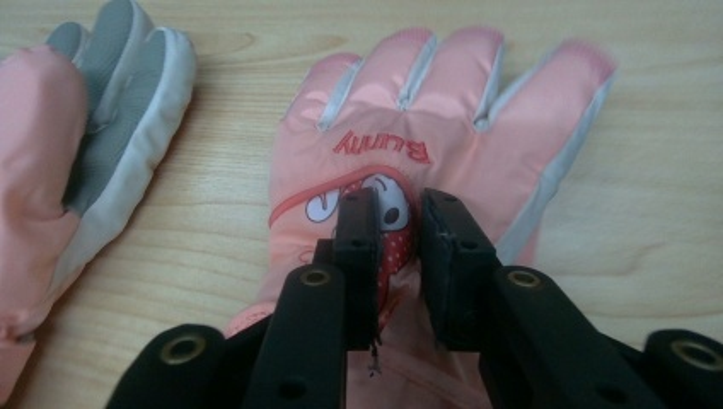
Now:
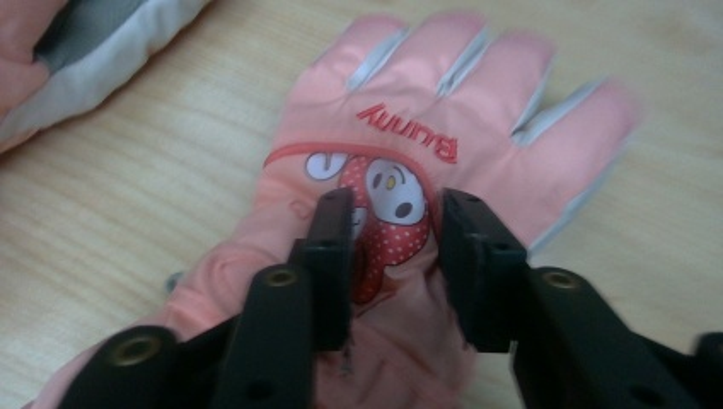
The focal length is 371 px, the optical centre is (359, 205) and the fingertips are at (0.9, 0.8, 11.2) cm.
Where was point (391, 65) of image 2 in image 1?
[351, 97]
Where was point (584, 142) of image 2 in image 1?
[546, 107]
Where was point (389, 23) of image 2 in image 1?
[343, 60]
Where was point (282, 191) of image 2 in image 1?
[290, 245]
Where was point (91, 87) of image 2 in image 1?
[114, 214]
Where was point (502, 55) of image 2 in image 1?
[449, 56]
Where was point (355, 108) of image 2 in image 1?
[331, 144]
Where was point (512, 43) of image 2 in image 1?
[457, 42]
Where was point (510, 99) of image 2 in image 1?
[466, 92]
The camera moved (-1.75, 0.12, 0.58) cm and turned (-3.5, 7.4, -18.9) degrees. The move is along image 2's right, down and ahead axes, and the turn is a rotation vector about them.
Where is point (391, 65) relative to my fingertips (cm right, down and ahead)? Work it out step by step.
Match in image 1: (351, 97)
Lens distortion: small
Without the rotation = (351, 97) rotated by (3.5, -7.4, 18.9) degrees = (343, 67)
Disparity in x = 343 − 391 = -48 px
Pixels from centre = 343 − 359 = -16 px
Depth = (focal length × move right − pixels from centre × move ahead) / disparity = (371 × (-1.75) − (-16) × 0.58) / (-48) = (-649.25 − (-9.28)) / (-48) = -639.97 / (-48) = 13.3 cm
Right of the camera = (x − centre x) × depth / focal length = (391 − 359) × 13.3 / 371 = 1.1 cm
Down from the camera = (y − centre y) × depth / focal length = (65 − 205) × 13.3 / 371 = -5.0 cm
From the fingertips = (right, down, depth) − fingertips = (1.1, -5.0, 13.3) − (0.9, 0.8, 11.2) = (0.2, -5.8, 2.1) cm
Is that point where the fingertips would close? no
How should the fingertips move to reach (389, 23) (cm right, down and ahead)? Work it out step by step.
Match in image 1: (343, 60)
Lens distortion: small
Without the rotation = (343, 60) rotated by (3.5, -7.4, 18.9) degrees = (348, 27)
Disparity in x = 348 − 389 = -41 px
Pixels from centre = 348 − 359 = -11 px
Depth = (focal length × move right − pixels from centre × move ahead) / disparity = (371 × (-1.75) − (-11) × 0.58) / (-41) = (-649.25 − (-6.38)) / (-41) = -642.87 / (-41) = 15.7 cm
Right of the camera = (x − centre x) × depth / focal length = (389 − 359) × 15.7 / 371 = 1.3 cm
Down from the camera = (y − centre y) × depth / focal length = (23 − 205) × 15.7 / 371 = -7.7 cm
From the fingertips = (right, down, depth) − fingertips = (1.3, -7.7, 15.7) − (0.9, 0.8, 11.2) = (0.4, -8.5, 4.5) cm
Is that point where the fingertips would close? no
